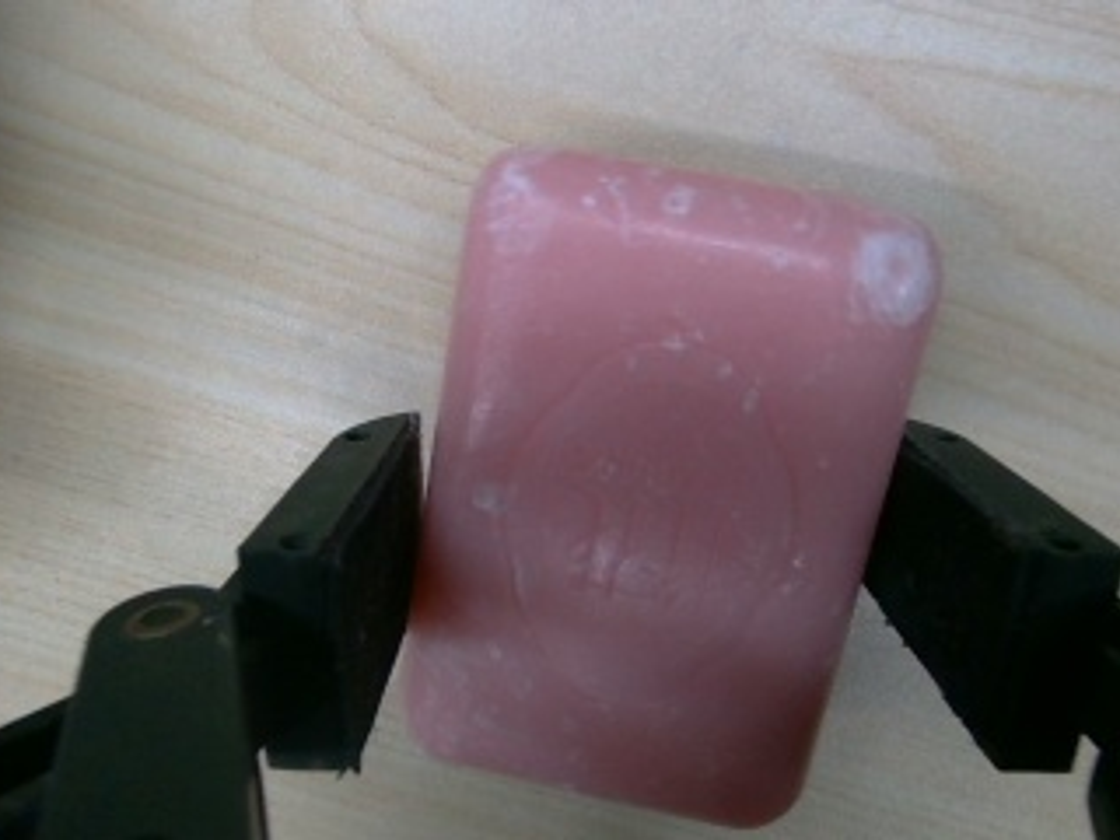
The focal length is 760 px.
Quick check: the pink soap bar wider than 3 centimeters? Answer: Yes
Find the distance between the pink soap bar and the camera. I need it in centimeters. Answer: 7.3
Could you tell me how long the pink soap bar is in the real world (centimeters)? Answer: 6.4
